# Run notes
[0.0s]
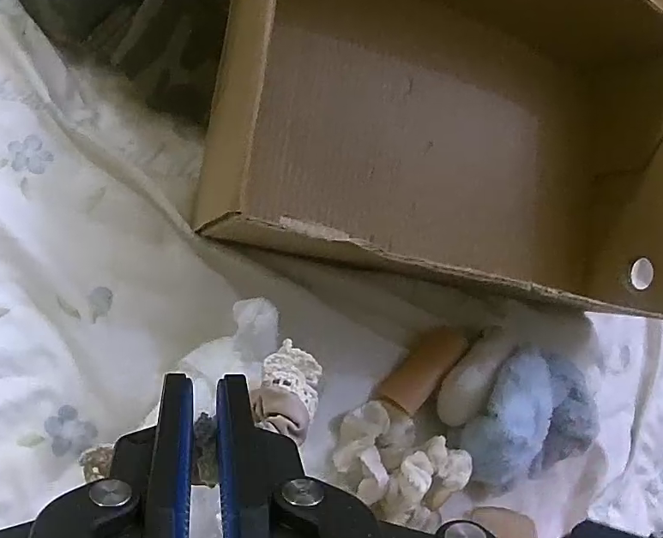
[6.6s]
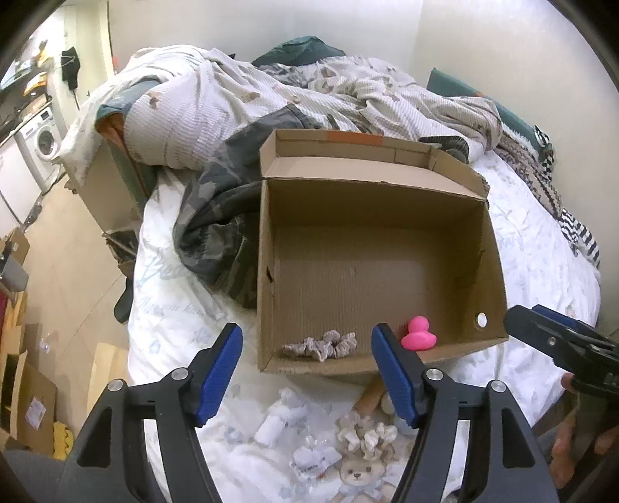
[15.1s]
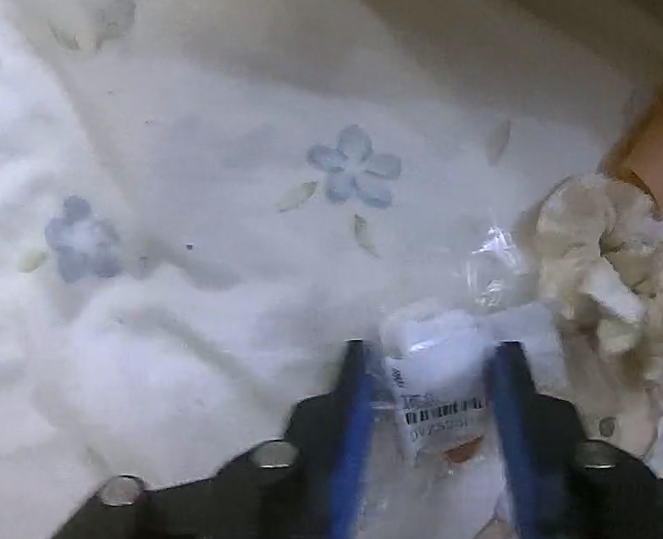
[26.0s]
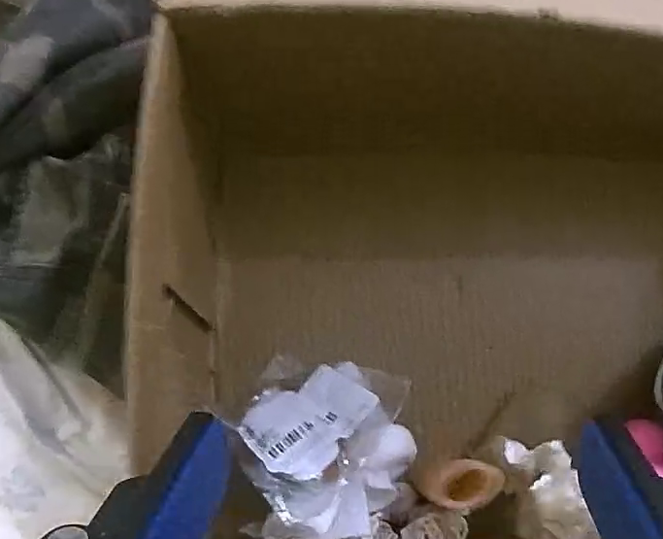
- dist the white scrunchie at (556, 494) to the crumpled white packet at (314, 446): 8.7 cm.
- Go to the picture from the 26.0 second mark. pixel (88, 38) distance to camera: 27.8 cm.
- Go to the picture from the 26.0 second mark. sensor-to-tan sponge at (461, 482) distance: 20.2 cm.
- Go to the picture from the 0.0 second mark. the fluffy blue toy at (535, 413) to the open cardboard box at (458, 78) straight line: 20.3 cm.
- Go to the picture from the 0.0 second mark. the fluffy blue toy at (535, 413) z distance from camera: 23.0 cm.
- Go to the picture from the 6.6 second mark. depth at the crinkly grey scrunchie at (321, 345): 23.9 cm.
